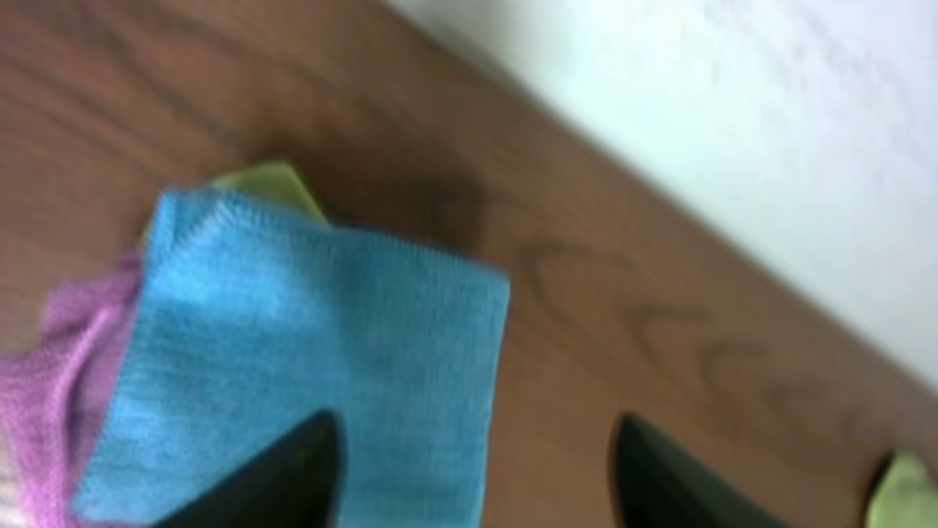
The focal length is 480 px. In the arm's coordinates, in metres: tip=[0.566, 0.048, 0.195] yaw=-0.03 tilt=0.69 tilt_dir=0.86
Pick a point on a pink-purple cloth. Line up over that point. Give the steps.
Pink-purple cloth: pixel (56, 382)
Spot straight below the gripper: (349, 365)
Offset right in the picture: about -0.093 m
Offset up in the picture: about -0.002 m
Picture right, in the arm's axes = (cos(yaw), sin(yaw)) = (cos(-0.03), sin(-0.03)) = (1.000, -0.030)
Picture up, in the arm's axes = (-sin(yaw), cos(yaw)) = (0.030, 1.000)
Move = offset right * picture right + offset up * picture up = -0.093 * (1.000, -0.030) + (-0.002) * (0.030, 1.000) = (-0.093, 0.001) m
Target = tip + move = (0.566, 0.048) + (-0.093, 0.001) = (0.473, 0.049) m
Length of the move = sqrt((-0.093)^2 + 0.001^2) = 0.093 m
Already lined up (within 0.02 m)? 0.093 >= 0.02, so no
